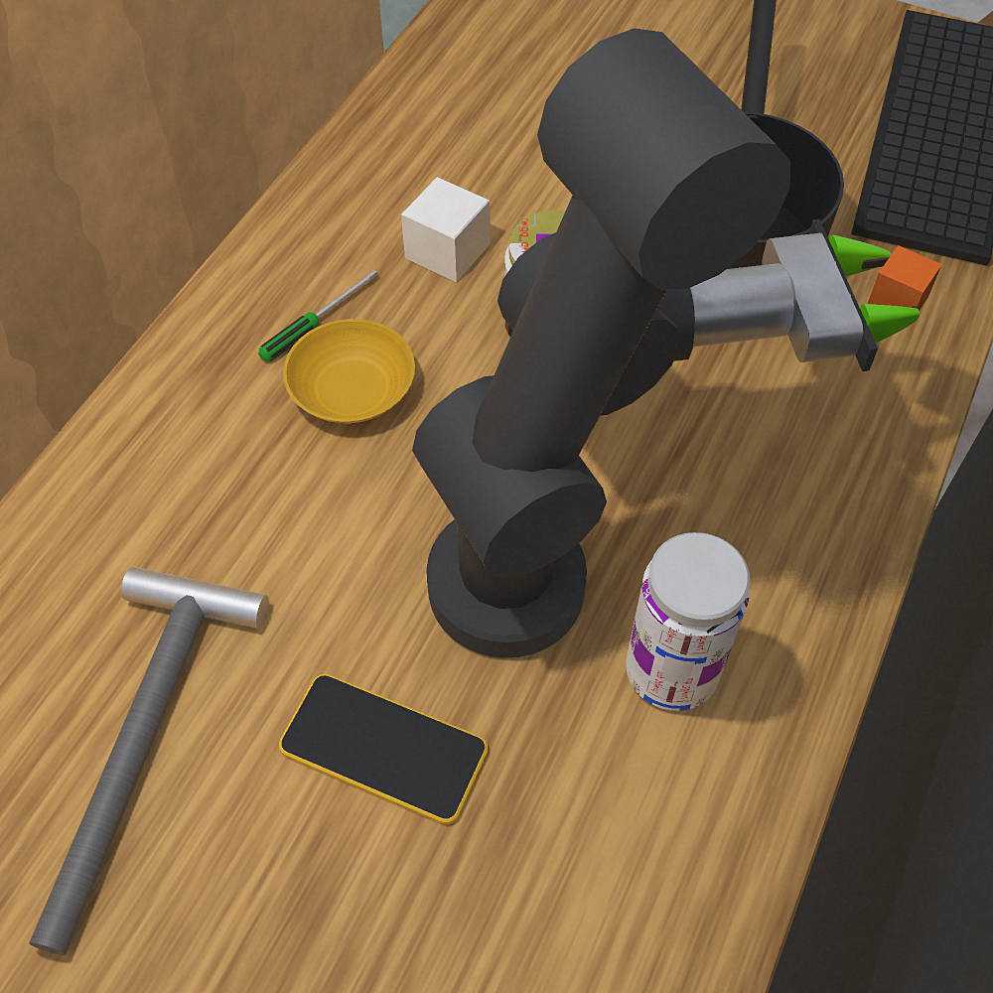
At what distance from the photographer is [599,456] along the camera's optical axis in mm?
1021

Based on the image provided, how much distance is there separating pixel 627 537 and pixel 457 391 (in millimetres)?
245

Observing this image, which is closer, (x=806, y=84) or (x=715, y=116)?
(x=715, y=116)

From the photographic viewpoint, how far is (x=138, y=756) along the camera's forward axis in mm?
853

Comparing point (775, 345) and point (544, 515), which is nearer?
point (544, 515)

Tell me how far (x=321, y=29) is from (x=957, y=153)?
0.859m

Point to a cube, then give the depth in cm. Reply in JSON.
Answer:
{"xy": [446, 228], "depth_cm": 108.6}

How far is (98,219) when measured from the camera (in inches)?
52.53

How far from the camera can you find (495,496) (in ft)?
2.500

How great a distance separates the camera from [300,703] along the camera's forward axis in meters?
0.890

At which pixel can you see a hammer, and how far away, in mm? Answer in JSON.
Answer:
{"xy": [138, 733], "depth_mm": 858}

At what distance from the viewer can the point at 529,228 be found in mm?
1024

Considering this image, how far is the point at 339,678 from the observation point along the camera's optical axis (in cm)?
90.1

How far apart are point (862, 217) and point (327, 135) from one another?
1.793 feet

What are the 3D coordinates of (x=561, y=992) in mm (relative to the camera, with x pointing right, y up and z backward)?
(43, -326, -786)

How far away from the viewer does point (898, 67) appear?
128.2 centimetres

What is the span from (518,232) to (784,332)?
26.0 cm

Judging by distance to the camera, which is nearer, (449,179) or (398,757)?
(398,757)

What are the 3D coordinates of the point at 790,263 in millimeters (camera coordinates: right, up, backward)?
(218, 173, -888)
